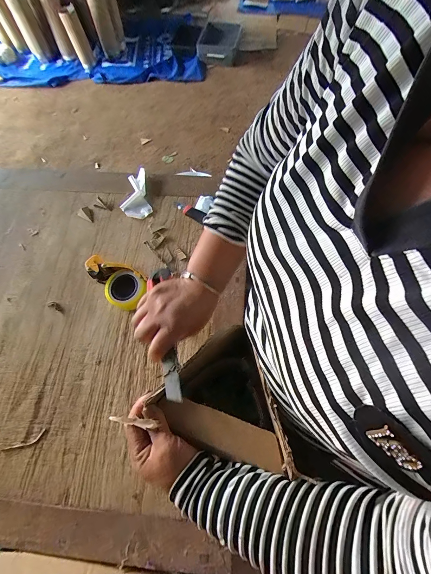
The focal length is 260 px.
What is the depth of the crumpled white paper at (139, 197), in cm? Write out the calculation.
Opposite edges: (130, 175), (139, 219)
Physical size ≈ 14.2 cm
Size in the image = √((139 - 130)² + (219 - 175)²) = 45 px
Distance from the camera = focal length × physical size / size in the image = 260 × 14.2 / 45 = 82.0 cm
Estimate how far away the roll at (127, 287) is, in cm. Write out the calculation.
Opposite edges: (135, 271), (114, 306)
Physical size ≈ 10.8 cm
Size in the image = √((135 - 114)² + (306 - 271)²) = 41 px
Distance from the camera = focal length × physical size / size in the image = 260 × 10.8 / 41 = 68.5 cm
